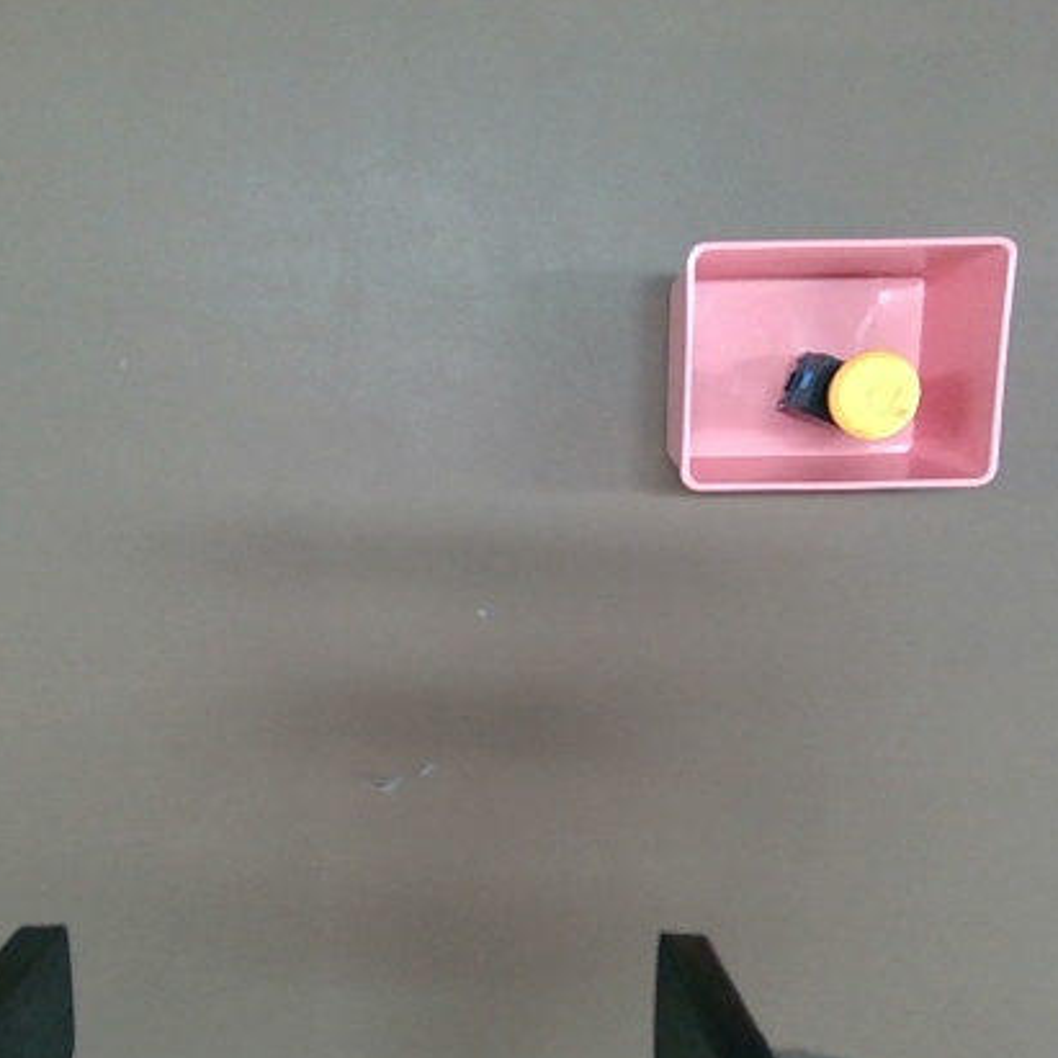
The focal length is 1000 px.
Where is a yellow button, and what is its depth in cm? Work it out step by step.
Position in the image: (876, 392)
Endpoints: (855, 433), (895, 352)
Size in the image = sqrt((895 - 855)^2 + (433 - 352)^2) = 90 px
Physical size: about 3.8 cm
Depth = focal length * physical size / size in the image = 1000 * 3.8 / 90 = 42.2 cm
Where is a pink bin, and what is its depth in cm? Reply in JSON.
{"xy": [755, 302], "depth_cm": 50.7}
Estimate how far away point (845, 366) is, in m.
0.437
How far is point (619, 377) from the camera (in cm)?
51.6
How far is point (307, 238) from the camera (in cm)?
50.4
